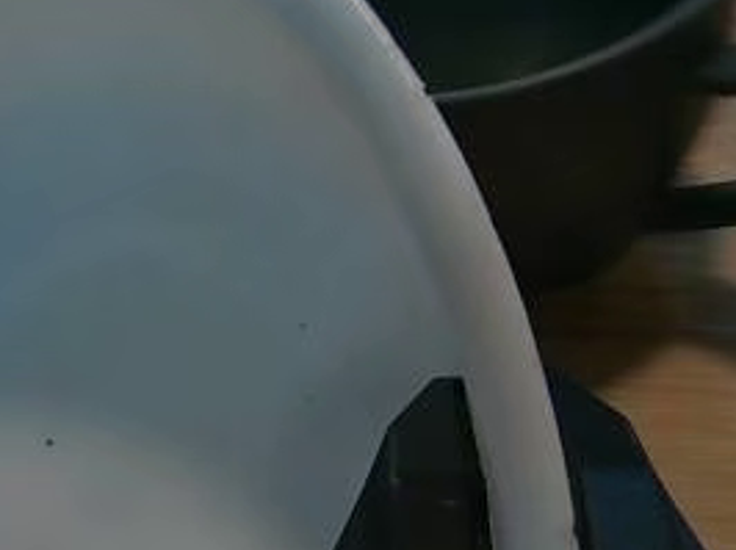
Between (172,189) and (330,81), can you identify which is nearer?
(330,81)

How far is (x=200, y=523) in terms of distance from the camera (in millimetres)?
127

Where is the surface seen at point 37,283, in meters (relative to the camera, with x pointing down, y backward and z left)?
(0.001, -0.143, 0.042)

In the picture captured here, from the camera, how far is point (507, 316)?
76 millimetres

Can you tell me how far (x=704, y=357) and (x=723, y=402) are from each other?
0.037 feet

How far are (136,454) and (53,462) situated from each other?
0.014 m

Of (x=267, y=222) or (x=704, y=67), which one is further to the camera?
(x=704, y=67)

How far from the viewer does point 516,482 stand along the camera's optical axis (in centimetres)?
7.3

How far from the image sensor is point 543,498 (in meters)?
0.073

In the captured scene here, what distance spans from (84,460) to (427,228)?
7.6cm

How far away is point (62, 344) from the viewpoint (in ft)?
0.463

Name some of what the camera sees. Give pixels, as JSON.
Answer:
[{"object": "dark cup", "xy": [587, 31]}]

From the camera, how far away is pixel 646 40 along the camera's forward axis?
0.189 m

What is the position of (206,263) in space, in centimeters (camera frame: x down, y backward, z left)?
(-0.1, -12.5, 1.8)

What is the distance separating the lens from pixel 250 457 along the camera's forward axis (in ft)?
0.406

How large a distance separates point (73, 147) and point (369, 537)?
72mm

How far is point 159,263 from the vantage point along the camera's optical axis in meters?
0.130
